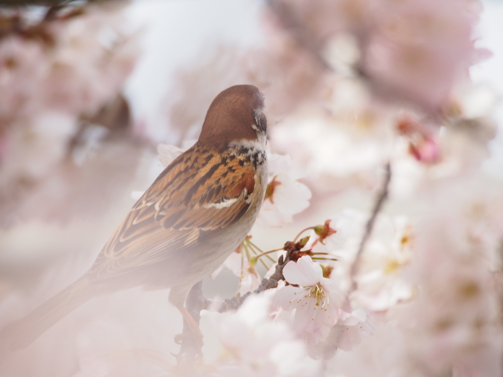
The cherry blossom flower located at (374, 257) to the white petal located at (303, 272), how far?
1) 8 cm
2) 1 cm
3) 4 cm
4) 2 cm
3) 4 cm
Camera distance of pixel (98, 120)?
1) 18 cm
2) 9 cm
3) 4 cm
1) 18 cm
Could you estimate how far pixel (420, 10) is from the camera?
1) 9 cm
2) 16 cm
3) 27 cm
2) 16 cm
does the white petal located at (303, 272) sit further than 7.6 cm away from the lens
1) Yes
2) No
1) Yes
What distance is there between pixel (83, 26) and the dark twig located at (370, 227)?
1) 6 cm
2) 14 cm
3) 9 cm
2) 14 cm
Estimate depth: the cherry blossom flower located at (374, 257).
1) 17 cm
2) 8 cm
1) 17 cm
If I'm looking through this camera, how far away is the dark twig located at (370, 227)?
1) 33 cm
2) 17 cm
2) 17 cm
